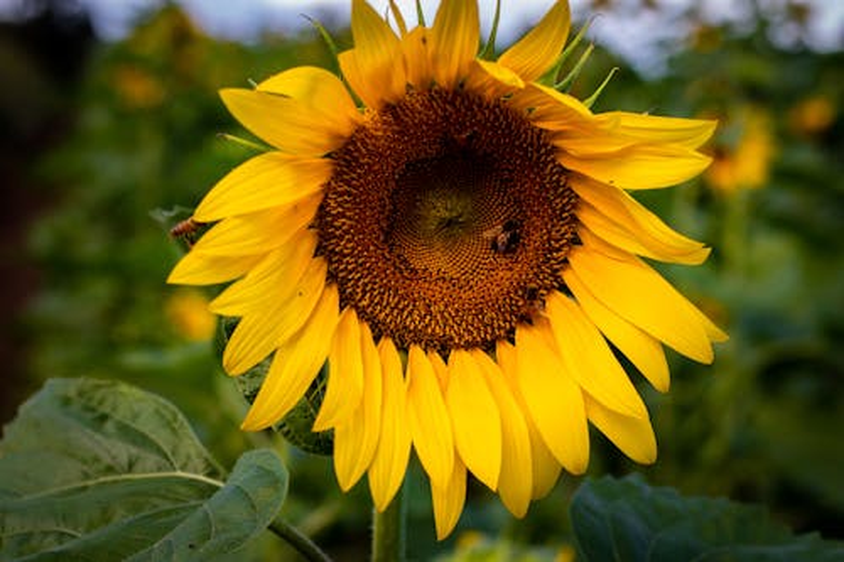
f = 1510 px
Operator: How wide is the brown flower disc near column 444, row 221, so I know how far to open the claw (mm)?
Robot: about 112 mm
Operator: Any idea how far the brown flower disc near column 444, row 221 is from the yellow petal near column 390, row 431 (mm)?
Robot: about 144 mm
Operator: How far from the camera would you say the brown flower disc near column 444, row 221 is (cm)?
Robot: about 70.4 cm
